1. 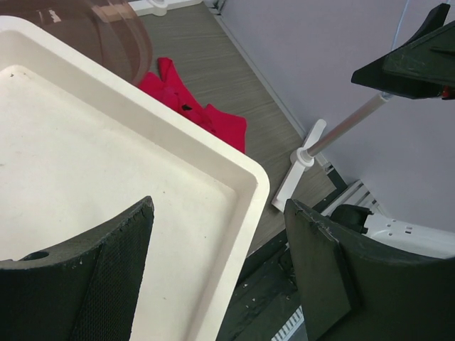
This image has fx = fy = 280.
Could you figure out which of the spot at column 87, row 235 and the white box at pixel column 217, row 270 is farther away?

the white box at pixel column 217, row 270

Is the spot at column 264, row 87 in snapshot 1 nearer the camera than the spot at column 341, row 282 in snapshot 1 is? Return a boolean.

false

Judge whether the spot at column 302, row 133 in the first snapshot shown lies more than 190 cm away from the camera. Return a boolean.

false

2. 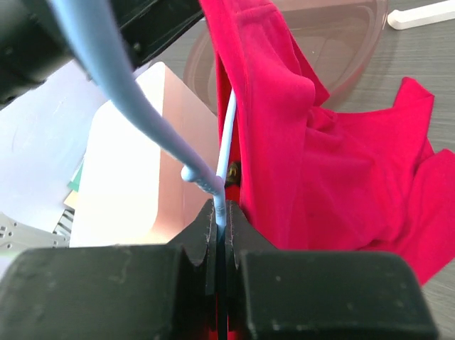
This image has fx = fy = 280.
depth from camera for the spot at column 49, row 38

14.4 cm

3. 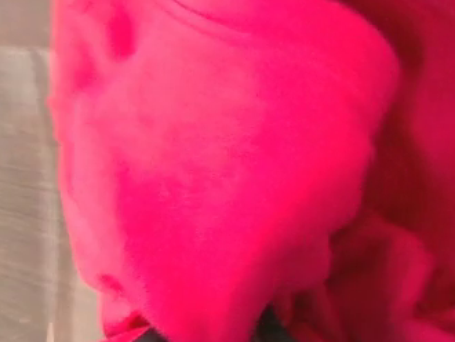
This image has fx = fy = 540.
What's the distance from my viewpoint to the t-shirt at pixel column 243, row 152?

10.4 cm

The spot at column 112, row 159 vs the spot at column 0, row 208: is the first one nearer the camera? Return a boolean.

true

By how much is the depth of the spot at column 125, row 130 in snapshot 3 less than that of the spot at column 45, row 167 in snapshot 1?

10.4 cm

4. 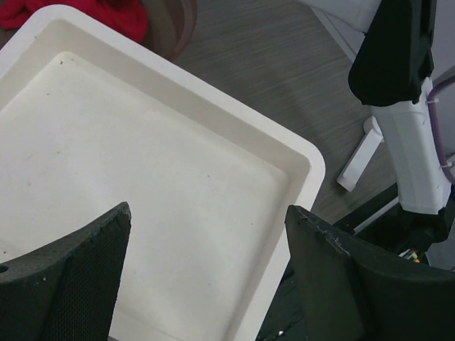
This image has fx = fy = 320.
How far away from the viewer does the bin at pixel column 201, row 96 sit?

26.4 cm

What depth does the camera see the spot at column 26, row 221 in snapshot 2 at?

80.1 cm

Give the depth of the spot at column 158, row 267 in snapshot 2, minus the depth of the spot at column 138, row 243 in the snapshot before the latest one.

-6.8 cm

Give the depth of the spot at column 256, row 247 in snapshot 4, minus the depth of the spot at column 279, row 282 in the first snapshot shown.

-27.1 cm

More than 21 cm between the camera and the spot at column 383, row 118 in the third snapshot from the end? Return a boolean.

true

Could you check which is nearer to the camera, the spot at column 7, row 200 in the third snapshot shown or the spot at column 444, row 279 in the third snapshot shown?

the spot at column 444, row 279 in the third snapshot shown

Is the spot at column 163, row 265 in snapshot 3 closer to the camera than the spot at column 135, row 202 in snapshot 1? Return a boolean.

true

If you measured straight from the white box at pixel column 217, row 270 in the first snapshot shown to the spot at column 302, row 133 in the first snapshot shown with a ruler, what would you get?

66.3 cm

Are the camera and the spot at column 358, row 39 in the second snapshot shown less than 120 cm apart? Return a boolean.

true

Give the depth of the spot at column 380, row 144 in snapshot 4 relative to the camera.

68.1 cm

